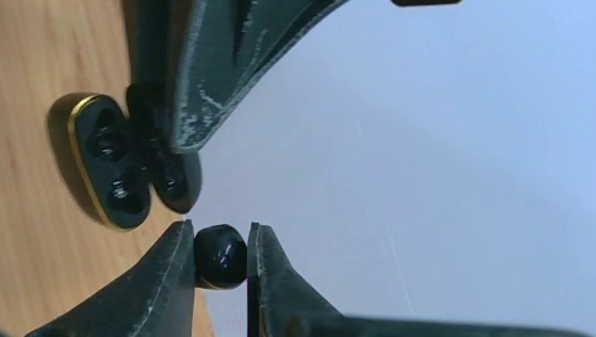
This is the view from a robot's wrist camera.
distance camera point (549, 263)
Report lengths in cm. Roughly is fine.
Point (549, 263) lies at roughly 55 centimeters from the camera.
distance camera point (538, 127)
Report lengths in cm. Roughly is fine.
Point (538, 127) lies at roughly 55 centimeters from the camera.
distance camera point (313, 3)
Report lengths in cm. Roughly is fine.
Point (313, 3) lies at roughly 20 centimeters from the camera.
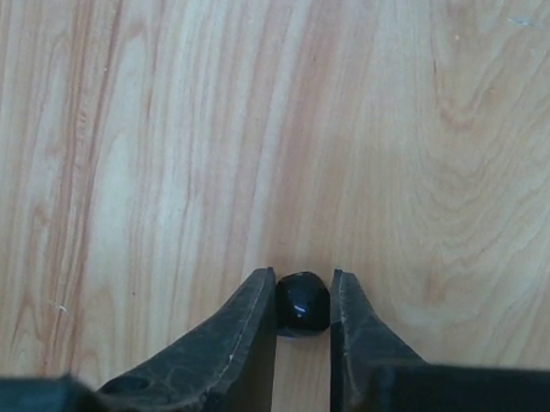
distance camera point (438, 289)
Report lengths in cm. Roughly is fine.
Point (438, 289) lies at roughly 15 centimeters from the camera.
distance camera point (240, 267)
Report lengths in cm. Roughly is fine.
Point (240, 267) lies at roughly 16 centimeters from the camera.
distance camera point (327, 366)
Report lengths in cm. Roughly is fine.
Point (327, 366) lies at roughly 16 centimeters from the camera.
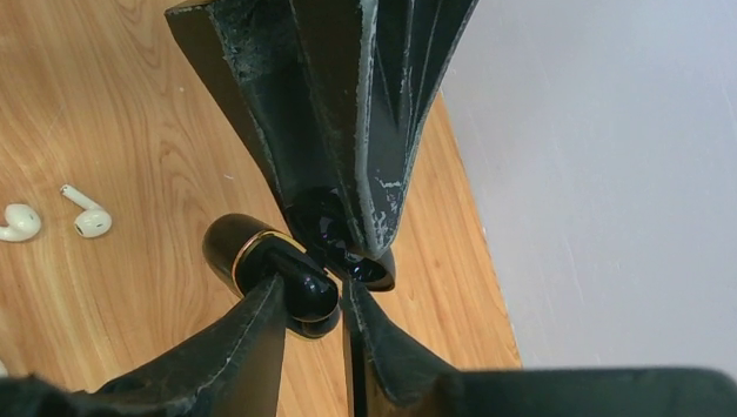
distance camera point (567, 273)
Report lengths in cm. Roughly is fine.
Point (567, 273) lies at roughly 52 centimeters from the camera.
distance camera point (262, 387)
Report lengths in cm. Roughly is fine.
Point (262, 387) lies at roughly 11 centimeters from the camera.
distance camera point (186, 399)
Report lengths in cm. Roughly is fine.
Point (186, 399) lies at roughly 6 centimeters from the camera.
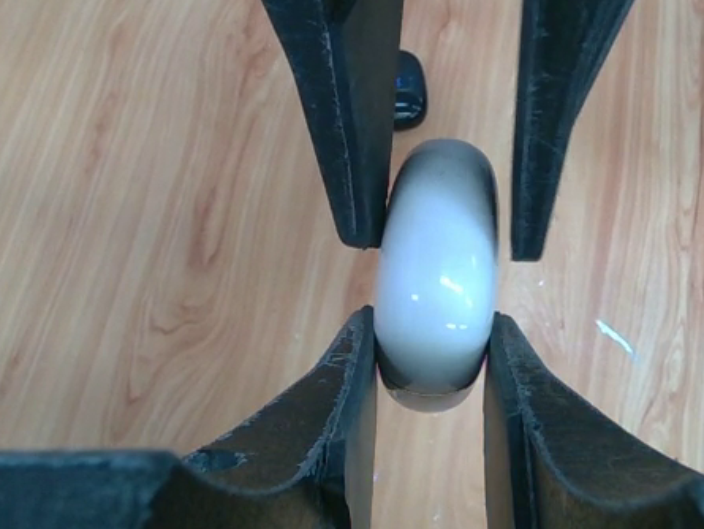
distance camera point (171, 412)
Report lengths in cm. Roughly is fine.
Point (171, 412) lies at roughly 39 centimeters from the camera.
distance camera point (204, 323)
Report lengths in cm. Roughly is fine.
Point (204, 323) lies at roughly 40 centimeters from the camera.
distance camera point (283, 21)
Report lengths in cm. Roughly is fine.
Point (283, 21) lies at roughly 11 centimeters from the camera.
